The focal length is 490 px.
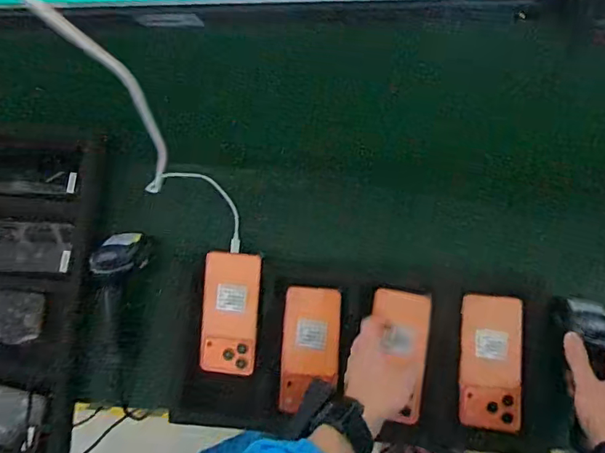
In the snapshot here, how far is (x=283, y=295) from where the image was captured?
70.5 cm

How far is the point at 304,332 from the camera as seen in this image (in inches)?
27.36

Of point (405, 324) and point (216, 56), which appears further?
point (405, 324)

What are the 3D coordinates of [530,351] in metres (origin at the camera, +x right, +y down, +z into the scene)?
(0.295, 0.158, 0.659)

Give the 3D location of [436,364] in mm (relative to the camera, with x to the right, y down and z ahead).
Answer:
(177, 177, 675)

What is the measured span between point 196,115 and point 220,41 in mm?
99

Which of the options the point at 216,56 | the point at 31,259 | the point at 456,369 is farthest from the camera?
the point at 31,259

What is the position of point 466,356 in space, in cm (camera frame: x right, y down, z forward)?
(21.6, 16.6, 66.9)

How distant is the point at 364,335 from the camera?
61.2 centimetres

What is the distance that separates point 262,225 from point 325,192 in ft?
0.332

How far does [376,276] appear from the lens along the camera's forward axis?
704mm

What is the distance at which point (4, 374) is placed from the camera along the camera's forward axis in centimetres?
74.2

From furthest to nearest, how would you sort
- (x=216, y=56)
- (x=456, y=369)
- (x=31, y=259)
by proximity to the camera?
(x=31, y=259), (x=456, y=369), (x=216, y=56)

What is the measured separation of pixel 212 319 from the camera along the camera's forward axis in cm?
70.5

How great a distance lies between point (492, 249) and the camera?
67.9 centimetres

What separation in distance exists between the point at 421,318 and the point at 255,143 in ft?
1.069

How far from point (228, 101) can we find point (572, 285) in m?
0.513

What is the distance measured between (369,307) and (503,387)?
194 millimetres

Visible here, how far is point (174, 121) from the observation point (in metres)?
0.602

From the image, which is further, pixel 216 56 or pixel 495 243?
pixel 495 243

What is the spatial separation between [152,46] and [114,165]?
0.217 meters

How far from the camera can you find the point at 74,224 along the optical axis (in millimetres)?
759

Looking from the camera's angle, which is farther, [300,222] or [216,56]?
[300,222]
